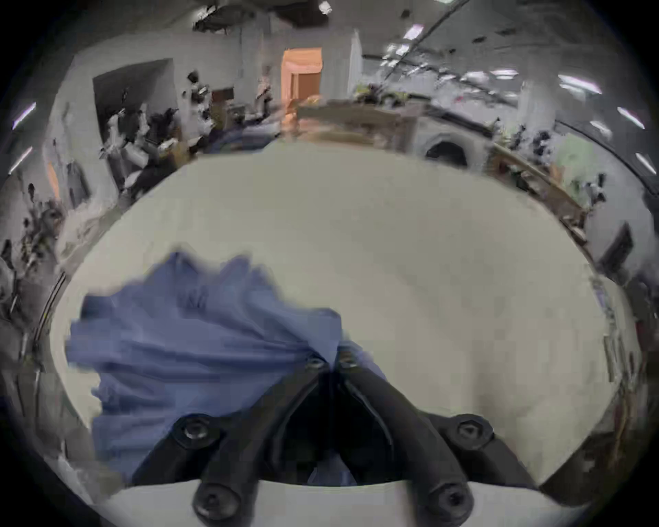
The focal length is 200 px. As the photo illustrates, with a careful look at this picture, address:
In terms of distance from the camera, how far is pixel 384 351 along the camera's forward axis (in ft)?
0.675

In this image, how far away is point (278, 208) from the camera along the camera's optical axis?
37.8 centimetres

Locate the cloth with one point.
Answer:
(330, 351)

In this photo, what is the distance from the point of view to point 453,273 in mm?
292

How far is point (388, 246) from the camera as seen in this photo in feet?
1.058

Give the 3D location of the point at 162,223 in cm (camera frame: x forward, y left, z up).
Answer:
(33.6, 38.5, 9.5)

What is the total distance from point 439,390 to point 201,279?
31.0cm

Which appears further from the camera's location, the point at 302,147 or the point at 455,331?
the point at 302,147

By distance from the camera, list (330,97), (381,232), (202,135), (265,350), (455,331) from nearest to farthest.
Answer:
(265,350) → (455,331) → (381,232) → (202,135) → (330,97)

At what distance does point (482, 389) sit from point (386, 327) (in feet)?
0.531

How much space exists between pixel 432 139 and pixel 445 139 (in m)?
0.093

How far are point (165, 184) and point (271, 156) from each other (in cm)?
40.1

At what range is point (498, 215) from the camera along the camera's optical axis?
473 mm

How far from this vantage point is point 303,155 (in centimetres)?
62.8

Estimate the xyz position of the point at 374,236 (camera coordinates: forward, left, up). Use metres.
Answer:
(0.338, -0.079, 0.050)

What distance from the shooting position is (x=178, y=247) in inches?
11.34

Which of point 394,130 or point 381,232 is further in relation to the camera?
point 394,130

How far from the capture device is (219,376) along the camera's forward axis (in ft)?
0.430
